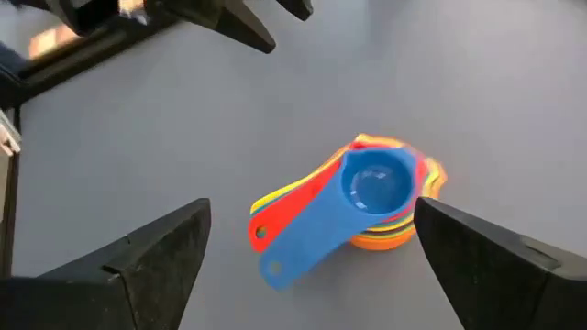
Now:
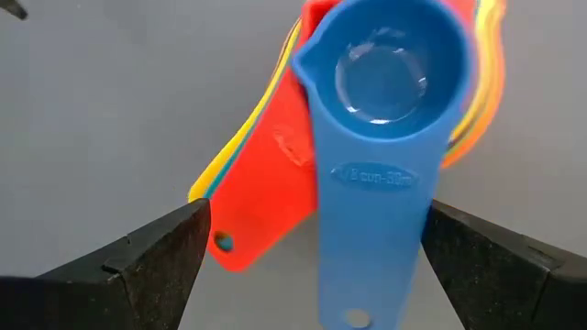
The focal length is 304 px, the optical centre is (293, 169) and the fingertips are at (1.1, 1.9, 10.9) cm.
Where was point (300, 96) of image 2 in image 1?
[336, 169]
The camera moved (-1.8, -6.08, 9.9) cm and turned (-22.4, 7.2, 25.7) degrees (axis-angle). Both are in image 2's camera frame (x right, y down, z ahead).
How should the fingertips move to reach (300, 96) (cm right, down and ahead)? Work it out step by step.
In image 1: (336, 169)
Lens distortion: small
With the camera's turn undone = (336, 169) rotated by (22.4, -7.2, -25.7) degrees = (268, 36)
Shift in y = 36 - 96 = -60 px
Pixels from centre = 36 - 169 = -133 px
Depth = (focal length * move down - pixels from centre * move ahead) / shift = (304 * (-6.08) - (-133) * 9.9) / (-60) = (-1848.32 - (-1316.7)) / (-60) = -531.62 / (-60) = 8.9 cm
Right of the camera = (x - centre x) * depth / focal length = (300 - 293) * 8.9 / 304 = 0.2 cm
Down from the camera = (y - centre y) * depth / focal length = (96 - 169) * 8.9 / 304 = -2.1 cm
From the fingertips = (right, down, depth) - fingertips = (0.2, -2.1, 8.9) - (1.1, 1.9, 10.9) = (-0.9, -4.0, -2.0) cm
Between the fingers? no
